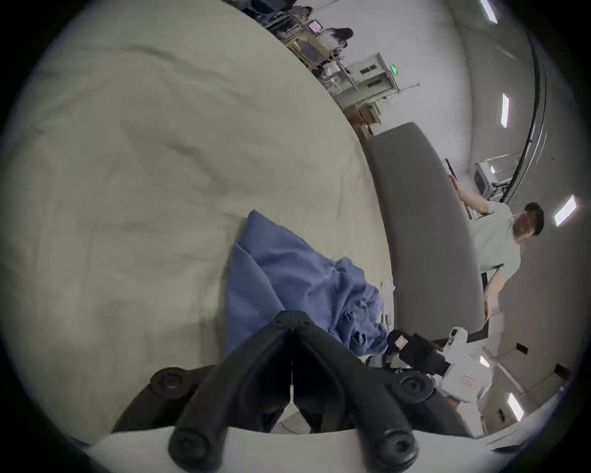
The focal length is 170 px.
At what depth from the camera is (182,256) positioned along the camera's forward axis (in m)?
0.121

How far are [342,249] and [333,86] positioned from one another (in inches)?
123.24

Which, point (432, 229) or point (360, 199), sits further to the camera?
point (432, 229)

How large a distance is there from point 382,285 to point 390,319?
0.177 m

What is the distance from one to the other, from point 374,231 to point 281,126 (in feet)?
1.868

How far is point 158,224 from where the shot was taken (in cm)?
10.9

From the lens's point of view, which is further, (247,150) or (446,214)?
(446,214)

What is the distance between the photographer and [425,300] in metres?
0.693

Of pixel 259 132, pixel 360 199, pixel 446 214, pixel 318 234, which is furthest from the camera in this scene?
pixel 446 214

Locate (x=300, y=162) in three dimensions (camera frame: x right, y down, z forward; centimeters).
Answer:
(0.9, -14.2, 31.4)

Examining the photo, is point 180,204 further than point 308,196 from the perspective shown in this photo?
No

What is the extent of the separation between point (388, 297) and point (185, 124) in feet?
2.495

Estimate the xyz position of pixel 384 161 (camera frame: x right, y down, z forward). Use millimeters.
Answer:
(638, -545, 1078)

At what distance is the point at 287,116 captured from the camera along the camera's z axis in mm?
329

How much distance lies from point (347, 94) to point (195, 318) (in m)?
7.127

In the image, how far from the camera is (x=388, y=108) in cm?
470.4

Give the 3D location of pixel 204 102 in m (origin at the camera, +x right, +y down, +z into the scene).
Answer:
(-0.118, -0.174, 0.161)

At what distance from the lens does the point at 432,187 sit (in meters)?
0.808

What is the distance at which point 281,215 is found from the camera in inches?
9.21

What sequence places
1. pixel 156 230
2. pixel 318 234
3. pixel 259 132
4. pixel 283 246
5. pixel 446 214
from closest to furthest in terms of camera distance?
pixel 156 230 → pixel 283 246 → pixel 259 132 → pixel 318 234 → pixel 446 214

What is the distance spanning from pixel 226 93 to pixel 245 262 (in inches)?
10.08

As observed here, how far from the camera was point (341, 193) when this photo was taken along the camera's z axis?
1.484ft

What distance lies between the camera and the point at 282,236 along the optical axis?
195 mm
